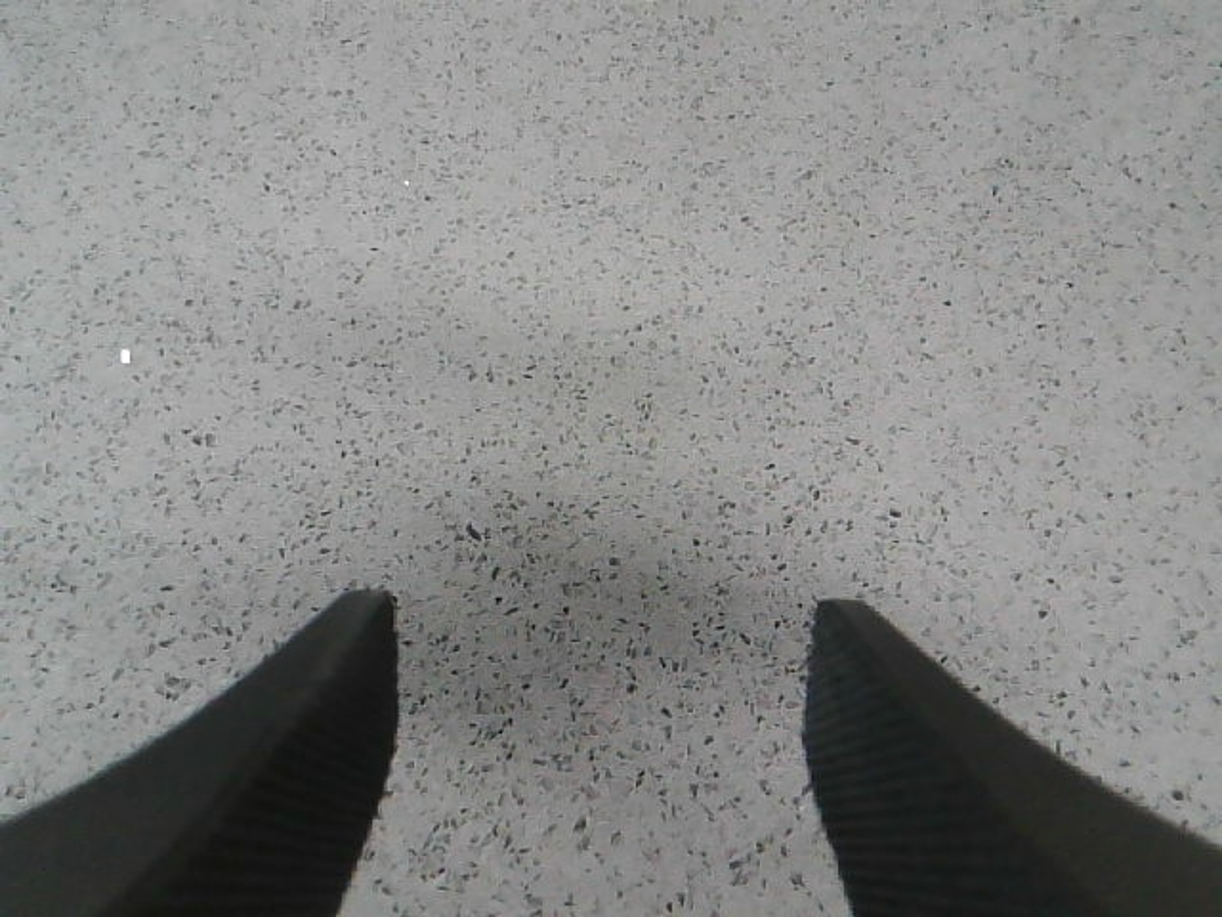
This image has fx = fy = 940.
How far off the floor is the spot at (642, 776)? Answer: about 0.0 centimetres
